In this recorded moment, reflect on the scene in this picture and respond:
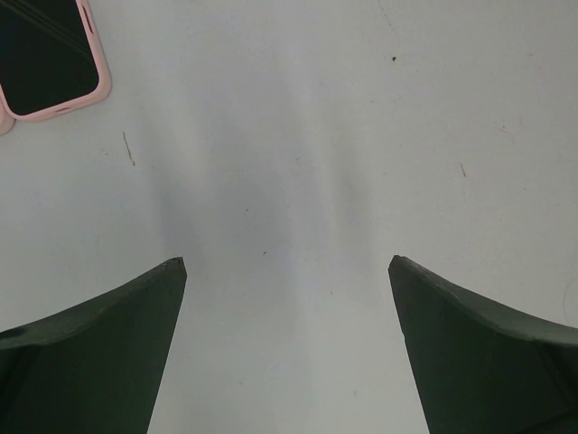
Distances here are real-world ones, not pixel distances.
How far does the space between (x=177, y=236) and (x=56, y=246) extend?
3.57 inches

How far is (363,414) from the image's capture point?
0.852ft

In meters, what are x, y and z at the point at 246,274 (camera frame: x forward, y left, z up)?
(0.255, 0.033, -0.039)

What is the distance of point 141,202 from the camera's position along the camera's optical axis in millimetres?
254

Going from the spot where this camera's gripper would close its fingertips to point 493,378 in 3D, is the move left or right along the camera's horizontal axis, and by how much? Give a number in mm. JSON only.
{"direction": "right", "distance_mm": 46}

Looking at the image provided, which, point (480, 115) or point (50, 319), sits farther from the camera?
point (480, 115)

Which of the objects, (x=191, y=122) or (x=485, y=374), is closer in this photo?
(x=485, y=374)

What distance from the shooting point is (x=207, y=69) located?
24.8cm

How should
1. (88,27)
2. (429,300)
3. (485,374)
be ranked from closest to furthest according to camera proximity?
(485,374) → (429,300) → (88,27)

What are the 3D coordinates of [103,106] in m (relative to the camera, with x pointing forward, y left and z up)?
(0.250, 0.135, 0.081)

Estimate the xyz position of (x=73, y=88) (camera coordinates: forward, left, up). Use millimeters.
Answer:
(241, 151, 91)

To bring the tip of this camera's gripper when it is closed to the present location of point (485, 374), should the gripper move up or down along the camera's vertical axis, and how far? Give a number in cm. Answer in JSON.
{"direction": "down", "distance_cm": 1.7}

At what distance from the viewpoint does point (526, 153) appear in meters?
0.246

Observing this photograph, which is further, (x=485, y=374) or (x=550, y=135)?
(x=550, y=135)

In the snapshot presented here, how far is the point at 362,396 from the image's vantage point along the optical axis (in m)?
0.259

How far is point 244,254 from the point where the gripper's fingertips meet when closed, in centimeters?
11.0

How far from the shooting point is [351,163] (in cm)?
24.9

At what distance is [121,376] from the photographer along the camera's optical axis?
95 mm

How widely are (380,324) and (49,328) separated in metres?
0.219

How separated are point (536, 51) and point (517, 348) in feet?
0.845

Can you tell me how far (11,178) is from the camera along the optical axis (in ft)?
0.834

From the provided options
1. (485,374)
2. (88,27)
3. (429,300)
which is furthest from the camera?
(88,27)

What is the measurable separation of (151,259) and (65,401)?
19.2 cm

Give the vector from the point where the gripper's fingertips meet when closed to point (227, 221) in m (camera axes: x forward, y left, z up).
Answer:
(0.104, 0.045, 0.017)

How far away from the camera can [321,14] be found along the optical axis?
0.244 m

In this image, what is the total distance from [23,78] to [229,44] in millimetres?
144

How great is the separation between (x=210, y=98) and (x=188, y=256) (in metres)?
0.114
